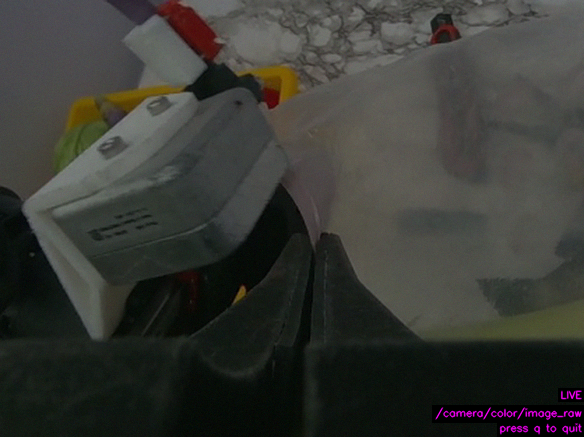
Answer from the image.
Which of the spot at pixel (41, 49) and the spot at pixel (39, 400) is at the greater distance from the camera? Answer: The spot at pixel (41, 49), by depth.
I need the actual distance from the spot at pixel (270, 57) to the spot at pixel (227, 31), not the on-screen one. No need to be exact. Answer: That's roughly 9 cm.
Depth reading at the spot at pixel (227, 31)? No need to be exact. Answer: That's 67 cm.
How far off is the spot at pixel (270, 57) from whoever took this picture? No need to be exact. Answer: The spot at pixel (270, 57) sits about 61 cm away.
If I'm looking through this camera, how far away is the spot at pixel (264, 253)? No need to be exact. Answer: It's roughly 20 cm from the lens.
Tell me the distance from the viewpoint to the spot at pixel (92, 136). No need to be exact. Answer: Looks like 67 cm.
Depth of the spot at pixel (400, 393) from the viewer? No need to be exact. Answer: The depth is 3 cm.
